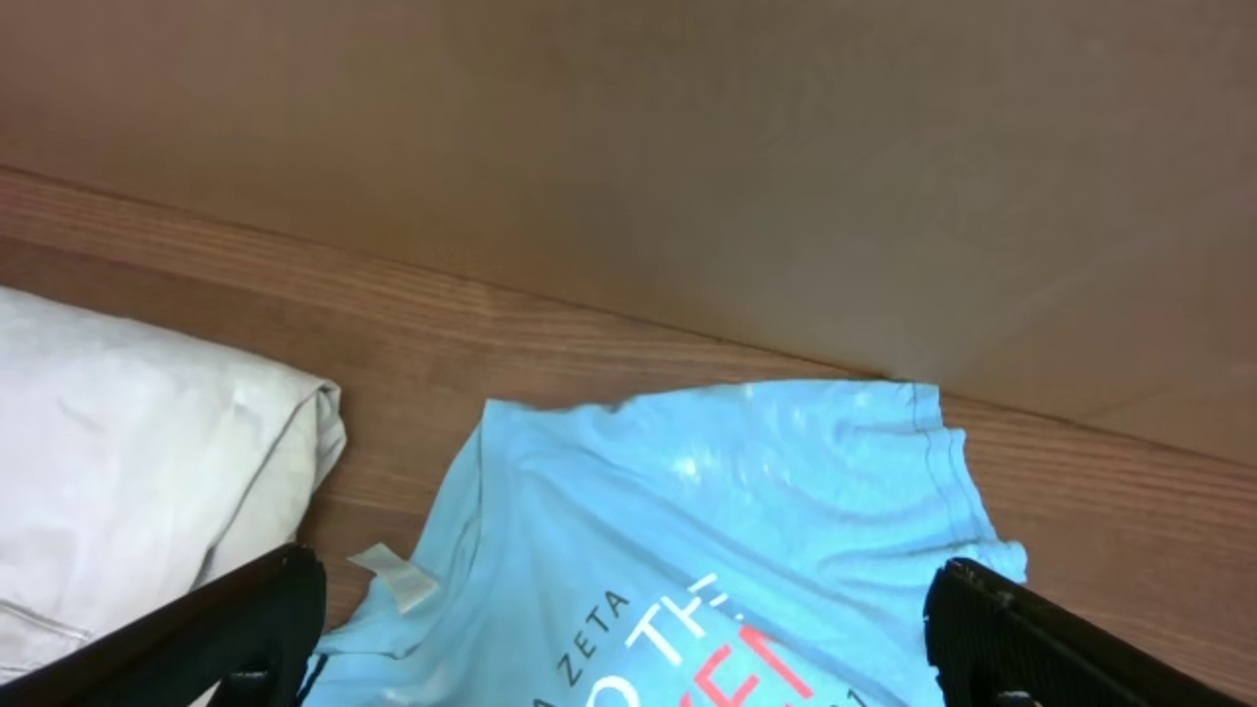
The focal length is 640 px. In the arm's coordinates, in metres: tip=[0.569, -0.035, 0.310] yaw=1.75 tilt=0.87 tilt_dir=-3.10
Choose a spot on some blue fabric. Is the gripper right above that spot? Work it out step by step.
Blue fabric: at (688, 543)
Going straight down, the gripper lands at: (545, 612)
Gap right in the image ≈ 0.087 m
Gap up in the image ≈ 0.042 m
Image right, in the arm's axes = (cos(yaw), sin(yaw)) = (cos(1.75), sin(1.75)) = (-0.178, 0.984)
Image up, in the arm's axes = (-sin(yaw), cos(yaw)) = (-0.984, -0.178)
Move = gap right * image right + gap up * image up = 0.087 * (-0.178, 0.984) + 0.042 * (-0.984, -0.178) = (-0.057, 0.078) m
Target = tip + move = (0.569, -0.035) + (-0.057, 0.078) = (0.512, 0.043) m
Distance to move = sqrt((-0.057)^2 + 0.078^2) = 0.097 m
Lined up (within 0.02 m)? 0.097 >= 0.02, so no
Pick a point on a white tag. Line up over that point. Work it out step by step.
White tag: at (407, 582)
Going straight down, the gripper lands at: (545, 612)
Gap right in the image ≈ -0.081 m
Gap up in the image ≈ 0.016 m
Image right, in the arm's axes = (cos(yaw), sin(yaw)) = (cos(1.75), sin(1.75)) = (-0.178, 0.984)
Image up, in the arm's axes = (-sin(yaw), cos(yaw)) = (-0.984, -0.178)
Move = gap right * image right + gap up * image up = -0.081 * (-0.178, 0.984) + 0.016 * (-0.984, -0.178) = (-0.001, -0.083) m
Target = tip + move = (0.569, -0.035) + (-0.001, -0.083) = (0.568, -0.118) m
Distance to move = sqrt((-0.001)^2 + (-0.083)^2) = 0.083 m
Lined up before the move (within 0.02 m)? 0.083 >= 0.02, so no
